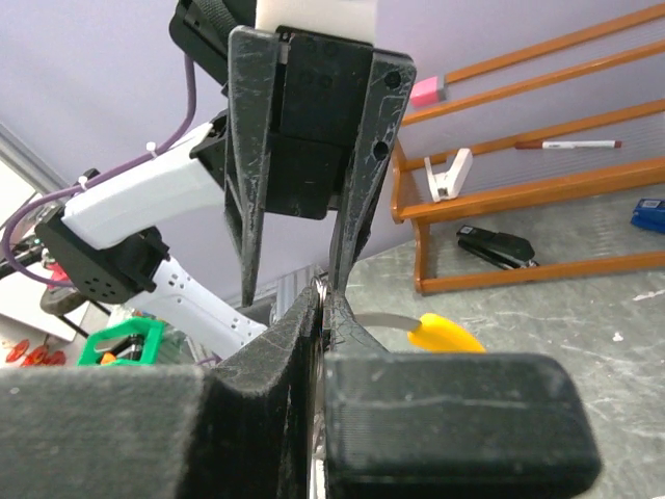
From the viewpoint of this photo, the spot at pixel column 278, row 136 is 212mm away.
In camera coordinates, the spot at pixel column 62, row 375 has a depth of 33mm.
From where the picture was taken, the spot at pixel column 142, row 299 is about 465mm away.
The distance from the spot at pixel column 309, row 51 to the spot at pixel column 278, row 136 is 44mm.
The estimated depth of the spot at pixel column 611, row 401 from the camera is 497mm.
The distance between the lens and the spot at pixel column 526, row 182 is 611mm.
